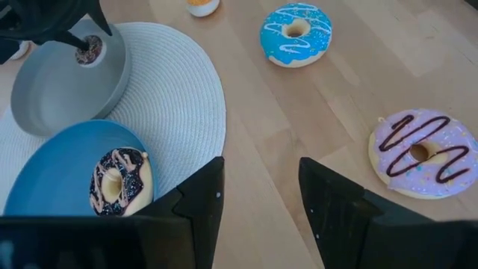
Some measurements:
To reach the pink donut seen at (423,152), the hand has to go right.
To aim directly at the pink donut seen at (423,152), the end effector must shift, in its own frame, down.
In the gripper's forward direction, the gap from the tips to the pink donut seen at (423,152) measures 0.100 metres.
